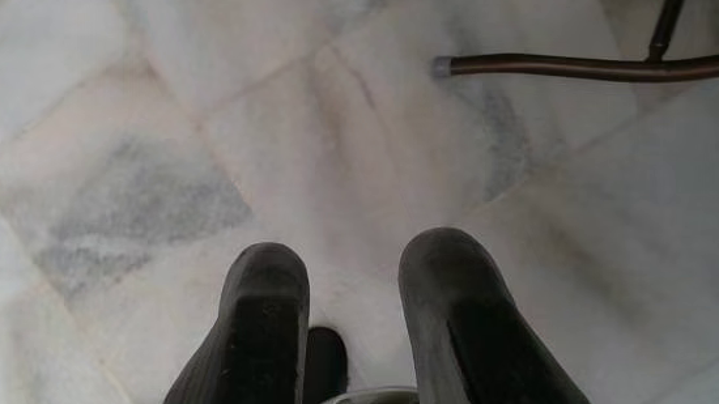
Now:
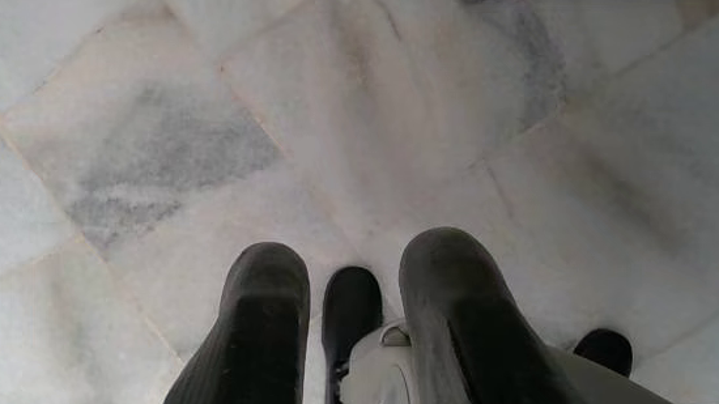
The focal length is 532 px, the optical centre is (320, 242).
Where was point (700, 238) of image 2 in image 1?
[657, 311]
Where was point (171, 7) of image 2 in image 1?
[154, 66]
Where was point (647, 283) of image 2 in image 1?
[607, 353]
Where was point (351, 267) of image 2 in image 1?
[317, 327]
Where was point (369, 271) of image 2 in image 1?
[335, 331]
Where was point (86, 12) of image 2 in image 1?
[70, 66]
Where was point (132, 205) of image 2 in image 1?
[101, 256]
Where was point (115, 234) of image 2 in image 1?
[82, 284]
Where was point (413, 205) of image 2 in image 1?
[381, 268]
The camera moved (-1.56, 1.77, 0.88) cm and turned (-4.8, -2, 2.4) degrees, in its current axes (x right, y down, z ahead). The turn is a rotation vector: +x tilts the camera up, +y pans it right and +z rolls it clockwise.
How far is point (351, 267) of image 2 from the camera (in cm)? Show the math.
Same point in image 1: (317, 327)
Lens distortion: small
With the camera's turn undone = (317, 327) rotated by (4.8, 2, -2.4) degrees = (338, 281)
Disparity in y = 281 - 267 = 14 px
Pixels from centre = 281 - 242 = 39 px
Depth = (focal length * move down - pixels from centre * move ahead) / disparity = (532 * 1.77 - 39 * 0.88) / 14 = (941.64 - 34.32) / 14 = 907.32 / 14 = 64.8 cm
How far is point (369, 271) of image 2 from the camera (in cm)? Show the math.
Same point in image 1: (335, 331)
Lens distortion: small
With the camera's turn undone = (335, 331) rotated by (4.8, 2, -2.4) degrees = (356, 285)
Disparity in y = 285 - 271 = 14 px
Pixels from centre = 285 - 242 = 43 px
Depth = (focal length * move down - pixels from centre * move ahead) / disparity = (532 * 1.77 - 43 * 0.88) / 14 = (941.64 - 37.84) / 14 = 903.8 / 14 = 64.6 cm
